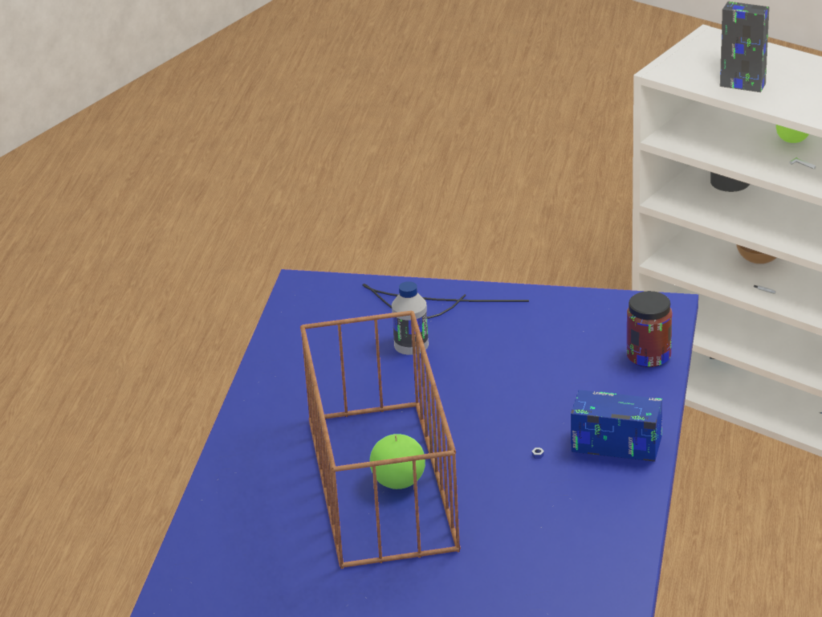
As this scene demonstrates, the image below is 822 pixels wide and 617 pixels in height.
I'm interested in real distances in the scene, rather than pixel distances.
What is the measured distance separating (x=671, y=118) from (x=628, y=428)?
5.416 feet

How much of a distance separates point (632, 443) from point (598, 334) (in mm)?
344

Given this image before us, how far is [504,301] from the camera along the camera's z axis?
146.68 inches

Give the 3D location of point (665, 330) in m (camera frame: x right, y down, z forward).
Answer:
(0.408, 0.035, 3.511)

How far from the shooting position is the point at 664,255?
16.273 feet

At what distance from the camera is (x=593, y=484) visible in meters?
3.299

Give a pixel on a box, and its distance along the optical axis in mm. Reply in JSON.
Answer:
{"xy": [616, 425], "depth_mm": 3319}

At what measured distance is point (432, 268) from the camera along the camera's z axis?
5.585 m

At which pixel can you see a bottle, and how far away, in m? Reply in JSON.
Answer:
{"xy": [404, 323], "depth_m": 3.577}

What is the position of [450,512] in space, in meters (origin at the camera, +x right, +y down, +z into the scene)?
(0.058, 0.298, 3.202)

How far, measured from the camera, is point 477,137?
6144 millimetres

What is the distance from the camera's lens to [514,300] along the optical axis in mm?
3724

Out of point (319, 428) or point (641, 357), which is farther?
point (641, 357)

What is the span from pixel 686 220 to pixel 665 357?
128.0 centimetres

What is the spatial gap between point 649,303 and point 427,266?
6.944ft

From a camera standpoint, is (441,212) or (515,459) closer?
(515,459)

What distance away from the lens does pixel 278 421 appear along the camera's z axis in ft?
11.396

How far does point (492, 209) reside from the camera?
5.815 m

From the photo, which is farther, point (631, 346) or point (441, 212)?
point (441, 212)
